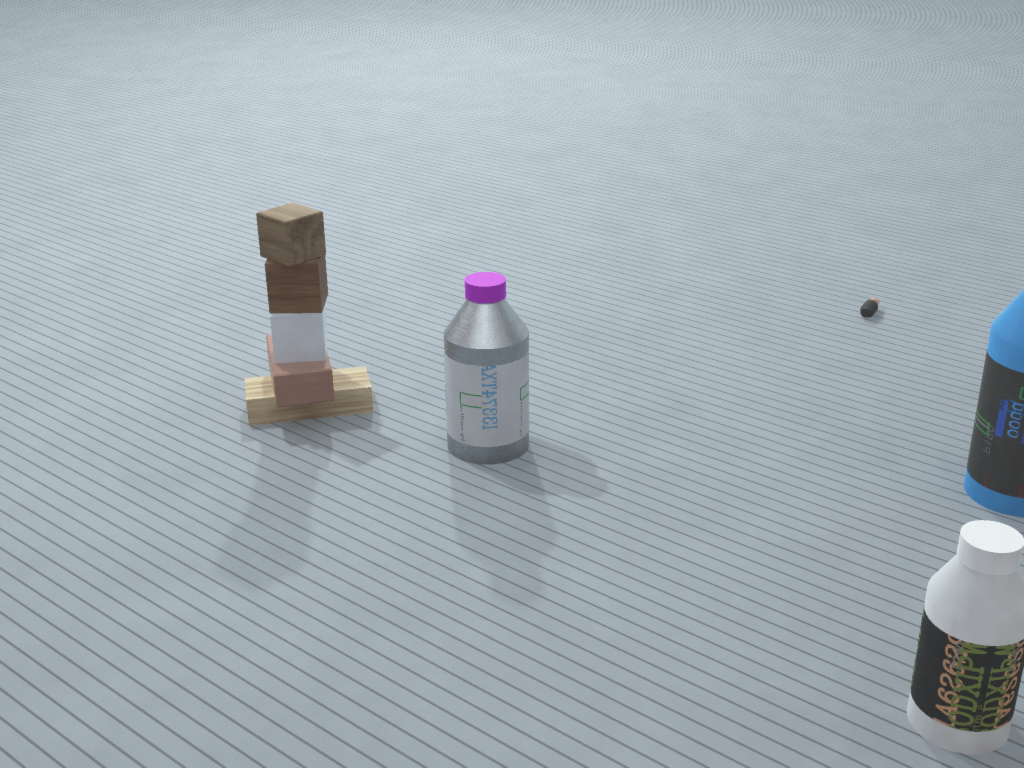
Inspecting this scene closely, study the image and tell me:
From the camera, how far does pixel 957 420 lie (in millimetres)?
979

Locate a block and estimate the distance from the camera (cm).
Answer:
(344,403), 99.1 cm

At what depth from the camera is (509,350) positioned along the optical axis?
2.906 feet

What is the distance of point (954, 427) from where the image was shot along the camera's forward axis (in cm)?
96.8

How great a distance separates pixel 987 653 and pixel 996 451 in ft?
0.858

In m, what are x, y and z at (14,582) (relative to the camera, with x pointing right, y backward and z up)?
(-0.317, -0.787, -0.127)

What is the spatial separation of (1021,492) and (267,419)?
1.842 feet

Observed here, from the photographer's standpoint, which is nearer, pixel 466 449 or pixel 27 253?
pixel 466 449

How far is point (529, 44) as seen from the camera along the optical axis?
96.79 inches

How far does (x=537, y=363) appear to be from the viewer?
1.083 m

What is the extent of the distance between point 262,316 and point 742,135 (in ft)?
2.915

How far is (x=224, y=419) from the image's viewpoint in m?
0.991

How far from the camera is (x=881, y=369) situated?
3.498 feet

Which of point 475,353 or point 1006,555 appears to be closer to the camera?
point 1006,555

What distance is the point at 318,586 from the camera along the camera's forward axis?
0.781 metres

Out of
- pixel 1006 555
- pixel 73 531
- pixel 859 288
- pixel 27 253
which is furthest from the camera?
pixel 27 253

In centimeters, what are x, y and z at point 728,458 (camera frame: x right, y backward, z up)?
(16.2, -92.6, -5.6)

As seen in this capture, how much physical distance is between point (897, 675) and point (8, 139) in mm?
1555
